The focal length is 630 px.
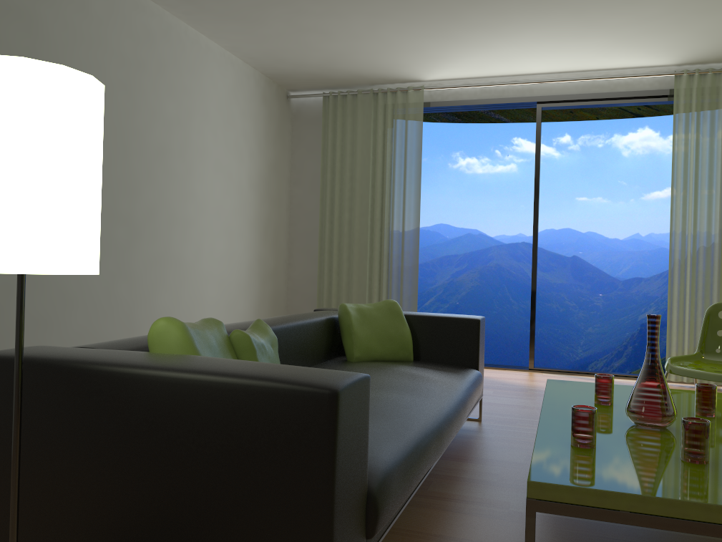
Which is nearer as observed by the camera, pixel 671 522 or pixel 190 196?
pixel 671 522

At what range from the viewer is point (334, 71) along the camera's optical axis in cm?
568

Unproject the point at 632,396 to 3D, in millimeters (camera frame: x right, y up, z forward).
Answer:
(969, -447, 2265)

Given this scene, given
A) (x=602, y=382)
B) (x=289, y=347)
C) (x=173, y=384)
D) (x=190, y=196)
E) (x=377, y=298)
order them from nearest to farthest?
(x=173, y=384)
(x=602, y=382)
(x=289, y=347)
(x=190, y=196)
(x=377, y=298)

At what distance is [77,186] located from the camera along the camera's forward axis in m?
1.23

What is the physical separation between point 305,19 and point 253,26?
42 cm

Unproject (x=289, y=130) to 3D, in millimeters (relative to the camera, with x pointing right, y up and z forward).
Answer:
(-722, 1415, 6400)

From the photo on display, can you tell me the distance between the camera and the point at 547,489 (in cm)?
161

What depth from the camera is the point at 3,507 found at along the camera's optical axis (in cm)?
162

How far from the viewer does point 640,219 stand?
1108cm

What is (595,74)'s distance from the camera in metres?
5.52

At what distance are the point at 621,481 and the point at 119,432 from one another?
4.15 ft

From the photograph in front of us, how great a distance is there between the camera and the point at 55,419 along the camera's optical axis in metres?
1.56

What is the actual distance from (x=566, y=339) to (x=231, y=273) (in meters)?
7.90

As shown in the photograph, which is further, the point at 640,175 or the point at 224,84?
the point at 640,175

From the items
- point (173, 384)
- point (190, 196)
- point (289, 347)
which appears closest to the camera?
point (173, 384)

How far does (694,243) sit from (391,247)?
8.47 ft

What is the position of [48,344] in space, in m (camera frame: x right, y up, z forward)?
(-1.72, -0.41, 3.51)

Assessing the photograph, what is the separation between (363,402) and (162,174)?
133 inches

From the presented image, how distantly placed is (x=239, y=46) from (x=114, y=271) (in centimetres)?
219

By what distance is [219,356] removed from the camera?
2011mm

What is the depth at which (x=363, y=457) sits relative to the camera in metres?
1.54

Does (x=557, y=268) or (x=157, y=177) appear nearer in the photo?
(x=157, y=177)
